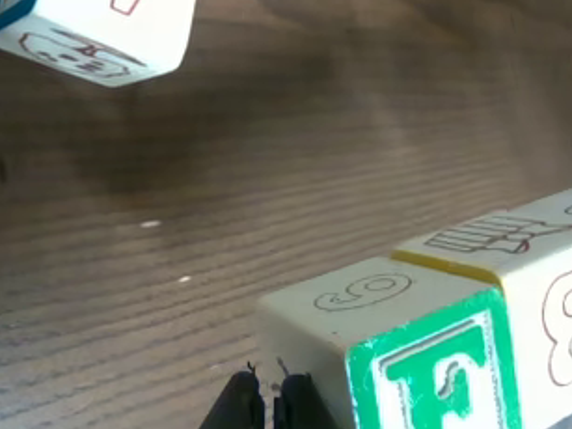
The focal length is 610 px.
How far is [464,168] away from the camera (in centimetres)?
25.5

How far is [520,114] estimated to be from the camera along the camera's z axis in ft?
0.95

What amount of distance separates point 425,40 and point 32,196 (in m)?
0.16

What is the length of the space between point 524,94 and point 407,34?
0.10m

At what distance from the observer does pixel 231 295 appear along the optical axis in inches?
6.69

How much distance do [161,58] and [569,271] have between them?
83 millimetres

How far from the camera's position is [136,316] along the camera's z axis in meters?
0.15

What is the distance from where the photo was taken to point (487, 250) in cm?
10.6

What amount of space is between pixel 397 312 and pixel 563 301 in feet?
0.10

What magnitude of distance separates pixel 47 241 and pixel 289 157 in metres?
0.08

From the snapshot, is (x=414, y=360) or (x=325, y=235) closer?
(x=414, y=360)

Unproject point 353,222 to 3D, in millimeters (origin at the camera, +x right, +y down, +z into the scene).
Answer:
(22, 3, 205)

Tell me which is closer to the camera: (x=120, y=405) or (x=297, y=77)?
(x=120, y=405)

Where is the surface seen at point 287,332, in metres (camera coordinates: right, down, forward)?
(0.000, 0.018, 0.095)

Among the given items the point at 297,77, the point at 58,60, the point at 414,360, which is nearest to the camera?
the point at 414,360

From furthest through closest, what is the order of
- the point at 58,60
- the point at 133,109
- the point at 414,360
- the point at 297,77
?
the point at 297,77 > the point at 133,109 > the point at 58,60 > the point at 414,360

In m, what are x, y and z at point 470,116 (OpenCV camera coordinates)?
(0.078, -0.042, 0.258)

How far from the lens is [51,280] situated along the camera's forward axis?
0.13m

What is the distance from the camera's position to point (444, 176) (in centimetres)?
24.4

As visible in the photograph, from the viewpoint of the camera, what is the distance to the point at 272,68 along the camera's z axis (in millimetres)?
178

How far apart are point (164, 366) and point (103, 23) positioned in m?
0.09

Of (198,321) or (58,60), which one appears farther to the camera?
(198,321)

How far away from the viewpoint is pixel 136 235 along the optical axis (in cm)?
14.8
